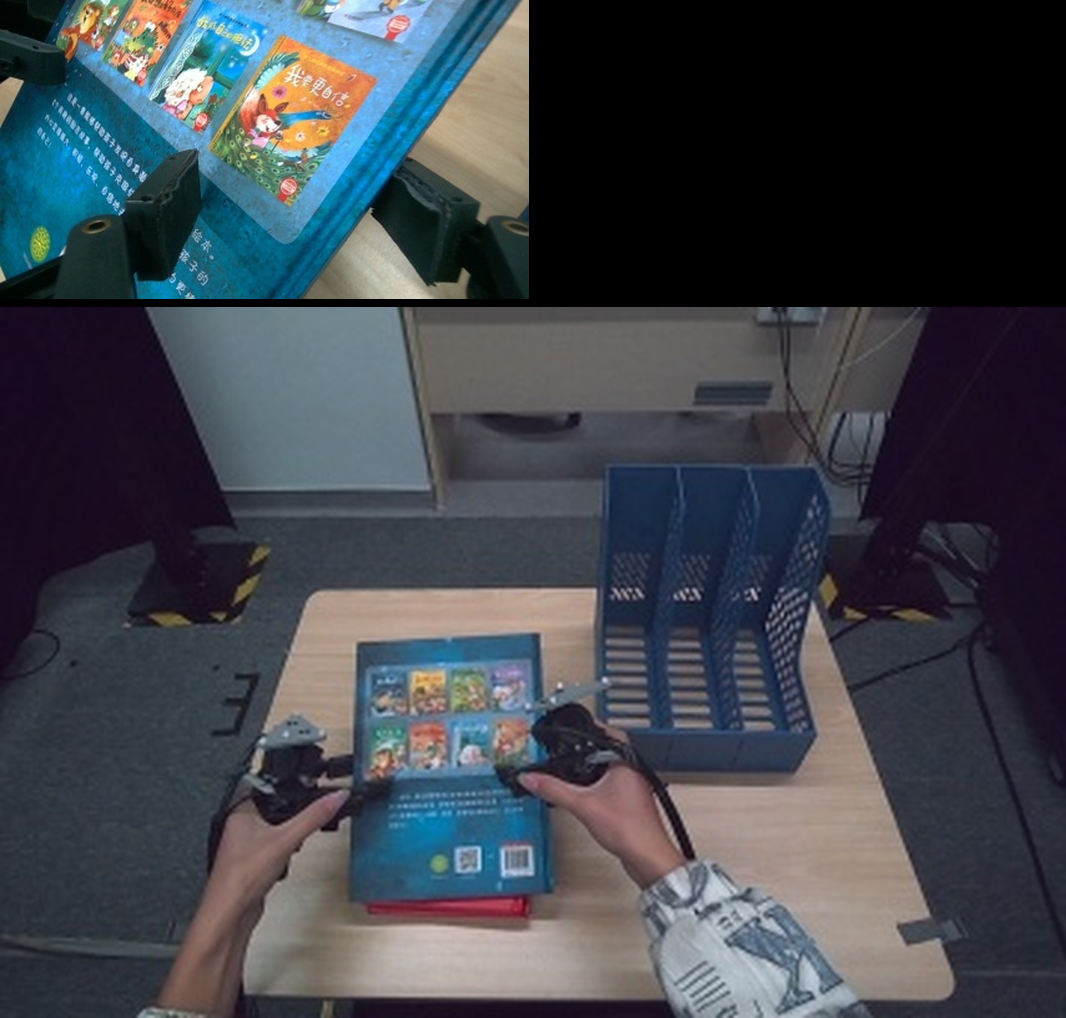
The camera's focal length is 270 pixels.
Which of pixel 129,192 and pixel 364,133 is at the front, depth-wise? Pixel 364,133.
Between the cover at 188,105 and pixel 327,83, what's the distance (centimetres)? A rough figure will do. Roughly 5 cm.
How far apart, point to point, are pixel 476,261 and pixel 129,192 (centimetres)? A rough figure will do. Roughly 12 cm.
What's the distance to the cover at 188,105 from the camera position (centimetres)? A rough figure will do. Roughly 10 cm.
whether pixel 156,98 is farther from the viewer than pixel 105,90 No.
Find the depth of pixel 242,136. (Unit: centimetres) A rough figure will do. Roughly 9 cm.
